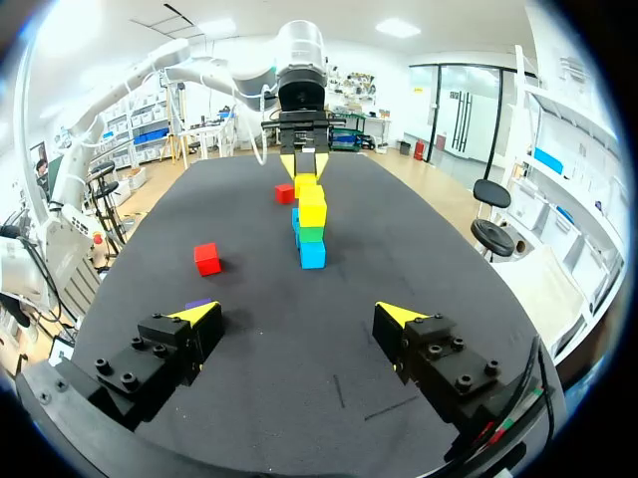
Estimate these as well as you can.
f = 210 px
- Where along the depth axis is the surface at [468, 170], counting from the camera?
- It's 2940 mm away.
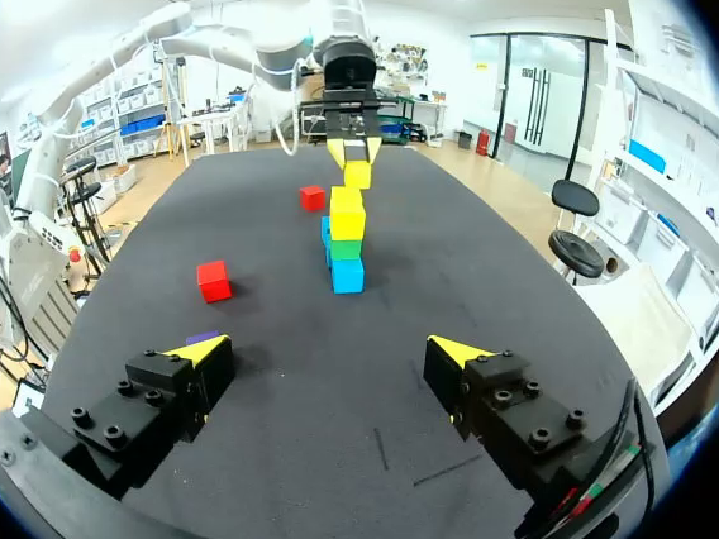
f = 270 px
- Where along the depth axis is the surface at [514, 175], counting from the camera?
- It's 3347 mm away.
